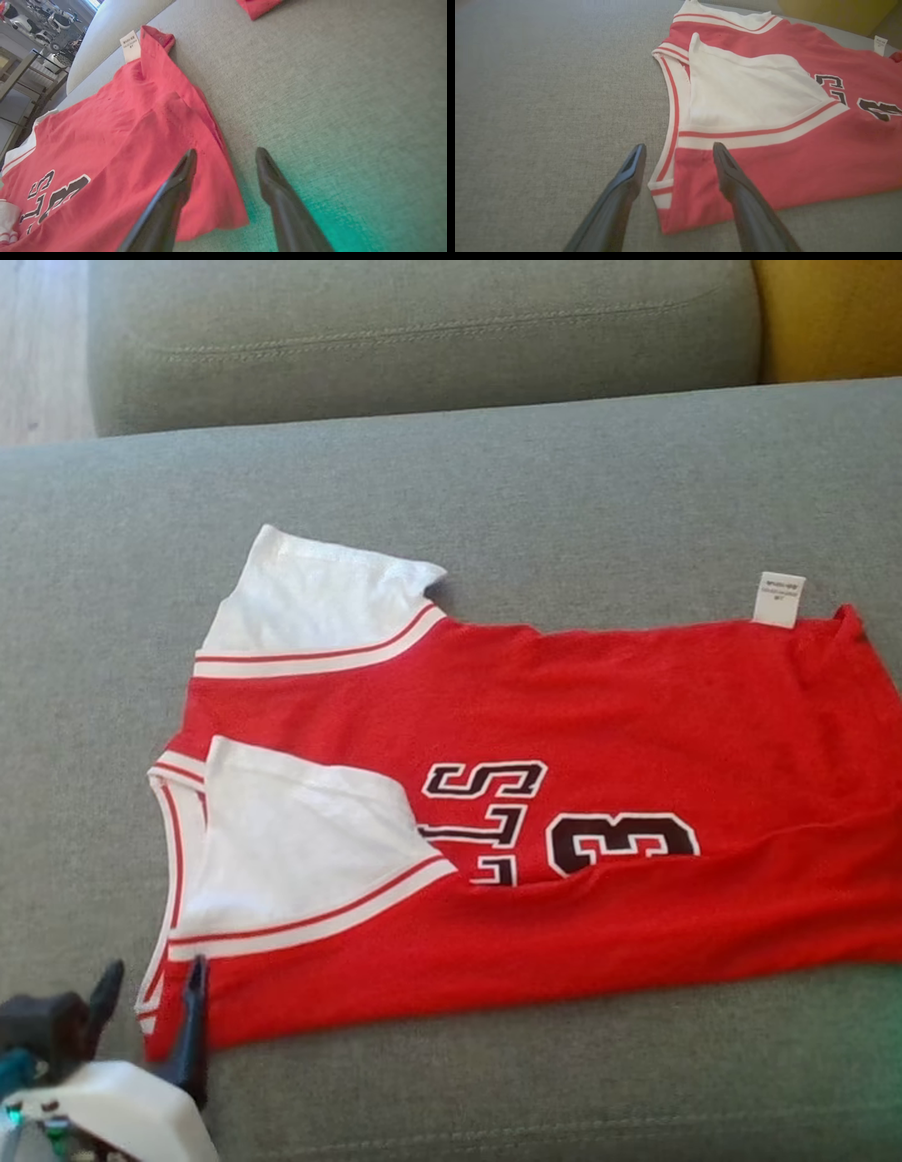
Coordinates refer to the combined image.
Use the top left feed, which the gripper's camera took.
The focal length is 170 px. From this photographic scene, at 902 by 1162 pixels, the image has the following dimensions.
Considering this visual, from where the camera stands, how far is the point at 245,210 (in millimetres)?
95

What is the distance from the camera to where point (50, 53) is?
249.5 cm

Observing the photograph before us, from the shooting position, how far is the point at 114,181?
5.54 inches

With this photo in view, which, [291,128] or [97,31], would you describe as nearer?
[291,128]

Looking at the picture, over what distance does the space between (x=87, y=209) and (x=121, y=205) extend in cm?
4.5

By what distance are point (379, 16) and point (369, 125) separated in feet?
0.252

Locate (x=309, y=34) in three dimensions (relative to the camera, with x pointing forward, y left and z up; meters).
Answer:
(0.122, -0.061, 0.076)

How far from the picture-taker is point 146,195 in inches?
4.74

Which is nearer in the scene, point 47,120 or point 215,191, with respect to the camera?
point 215,191

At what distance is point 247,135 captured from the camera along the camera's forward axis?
0.114 meters

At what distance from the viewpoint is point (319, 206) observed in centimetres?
8.6

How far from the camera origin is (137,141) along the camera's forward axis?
0.135m

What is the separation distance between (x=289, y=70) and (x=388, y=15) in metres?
0.068

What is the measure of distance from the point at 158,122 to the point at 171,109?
0.047ft

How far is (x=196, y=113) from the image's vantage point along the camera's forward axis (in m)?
0.127

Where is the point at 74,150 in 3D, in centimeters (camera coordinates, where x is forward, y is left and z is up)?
(19.7, 17.4, -1.3)

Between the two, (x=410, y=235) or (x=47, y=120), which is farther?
(x=47, y=120)
